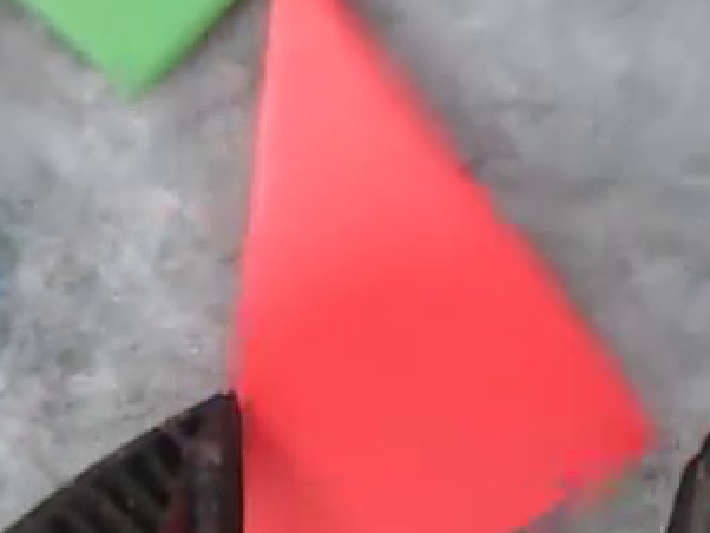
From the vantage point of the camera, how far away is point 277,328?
0.12 m

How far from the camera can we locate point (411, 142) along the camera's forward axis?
0.12 meters

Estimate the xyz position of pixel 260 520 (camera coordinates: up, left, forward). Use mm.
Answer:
(-32, 12, 134)

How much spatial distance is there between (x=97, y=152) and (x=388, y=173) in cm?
3.3

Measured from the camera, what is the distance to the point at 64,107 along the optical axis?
116mm

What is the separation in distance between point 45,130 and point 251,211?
0.080ft

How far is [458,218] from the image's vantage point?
121mm

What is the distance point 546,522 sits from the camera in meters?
0.14

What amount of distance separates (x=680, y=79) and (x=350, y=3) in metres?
0.04

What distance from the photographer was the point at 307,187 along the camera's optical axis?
11.8 centimetres

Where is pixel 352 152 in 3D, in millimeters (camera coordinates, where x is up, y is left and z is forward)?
(13, 0, 117)

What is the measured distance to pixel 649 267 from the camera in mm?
130

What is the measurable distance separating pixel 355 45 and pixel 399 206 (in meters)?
0.02

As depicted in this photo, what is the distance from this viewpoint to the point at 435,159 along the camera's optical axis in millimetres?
118
